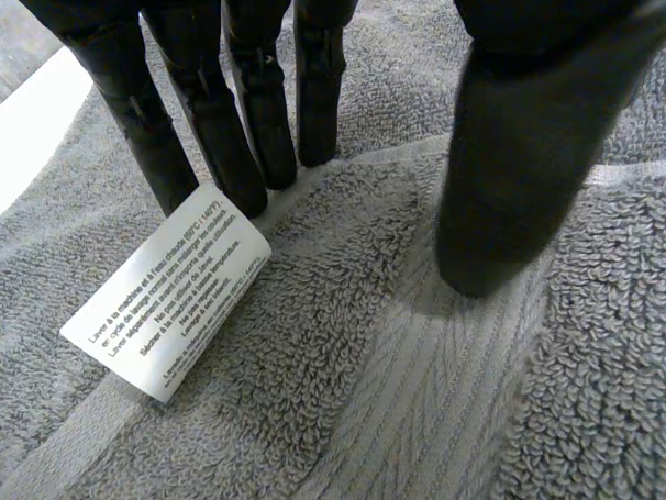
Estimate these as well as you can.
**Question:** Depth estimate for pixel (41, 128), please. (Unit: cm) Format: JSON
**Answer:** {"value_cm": 36.7}

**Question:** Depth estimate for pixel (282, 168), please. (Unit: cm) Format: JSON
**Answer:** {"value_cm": 15.5}

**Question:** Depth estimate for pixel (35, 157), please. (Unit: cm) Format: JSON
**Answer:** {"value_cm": 33.1}

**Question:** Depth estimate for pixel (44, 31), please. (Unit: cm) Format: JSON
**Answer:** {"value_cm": 49.0}

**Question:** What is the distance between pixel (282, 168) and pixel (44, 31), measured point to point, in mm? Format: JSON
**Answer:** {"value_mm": 512}

